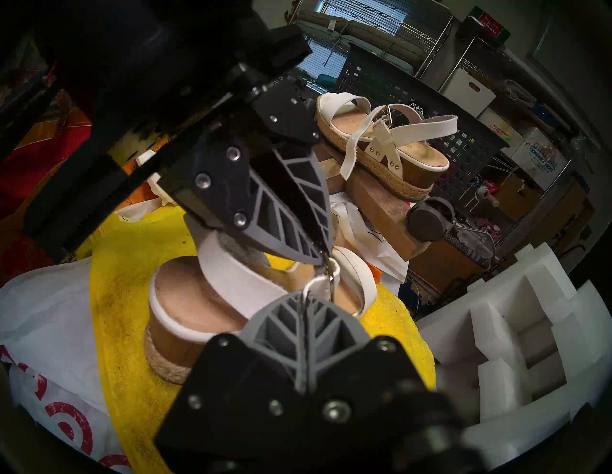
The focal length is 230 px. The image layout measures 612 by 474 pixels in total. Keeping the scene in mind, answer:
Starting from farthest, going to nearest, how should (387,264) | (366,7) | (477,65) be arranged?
(366,7), (477,65), (387,264)

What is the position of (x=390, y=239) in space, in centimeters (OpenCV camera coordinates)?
(11.5, 1.1, 29.9)

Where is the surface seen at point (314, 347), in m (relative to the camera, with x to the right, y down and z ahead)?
(0.004, 0.039, 0.076)

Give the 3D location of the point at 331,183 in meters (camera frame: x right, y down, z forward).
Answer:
(0.042, -0.070, 0.338)

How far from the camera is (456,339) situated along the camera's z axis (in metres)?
0.93

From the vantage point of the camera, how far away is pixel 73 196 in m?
0.05

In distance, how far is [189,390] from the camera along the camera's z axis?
54mm

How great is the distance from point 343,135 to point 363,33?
196.7cm

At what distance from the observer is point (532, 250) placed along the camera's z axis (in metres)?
0.76

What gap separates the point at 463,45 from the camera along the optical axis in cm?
147.7

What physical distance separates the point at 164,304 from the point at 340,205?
0.908ft

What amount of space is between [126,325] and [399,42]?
2.24m

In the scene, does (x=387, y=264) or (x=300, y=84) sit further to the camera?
(x=300, y=84)

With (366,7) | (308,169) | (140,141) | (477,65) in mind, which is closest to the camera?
(140,141)

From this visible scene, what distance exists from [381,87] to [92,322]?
2.371ft

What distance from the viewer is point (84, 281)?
0.460 feet

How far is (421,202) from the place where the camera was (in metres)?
0.25

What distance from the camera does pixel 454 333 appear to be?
0.93m

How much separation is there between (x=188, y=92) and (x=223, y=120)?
0.02 m

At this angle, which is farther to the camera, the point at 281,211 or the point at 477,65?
the point at 477,65

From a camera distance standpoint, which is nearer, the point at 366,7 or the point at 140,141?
the point at 140,141

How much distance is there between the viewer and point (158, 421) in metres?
0.12

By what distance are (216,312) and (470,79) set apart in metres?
2.09
